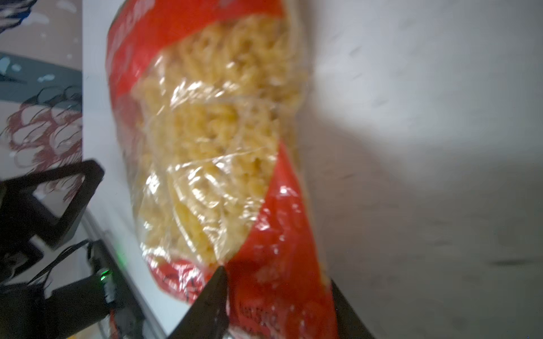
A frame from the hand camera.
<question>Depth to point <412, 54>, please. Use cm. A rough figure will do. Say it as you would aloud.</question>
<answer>seven centimetres</answer>
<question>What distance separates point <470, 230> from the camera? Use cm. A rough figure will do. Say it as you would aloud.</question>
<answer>seven centimetres</answer>
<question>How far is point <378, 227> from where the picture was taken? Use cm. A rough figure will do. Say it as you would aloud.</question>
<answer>eight centimetres</answer>
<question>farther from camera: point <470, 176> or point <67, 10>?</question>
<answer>point <67, 10></answer>
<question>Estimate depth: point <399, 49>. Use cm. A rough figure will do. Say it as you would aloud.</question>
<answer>seven centimetres</answer>
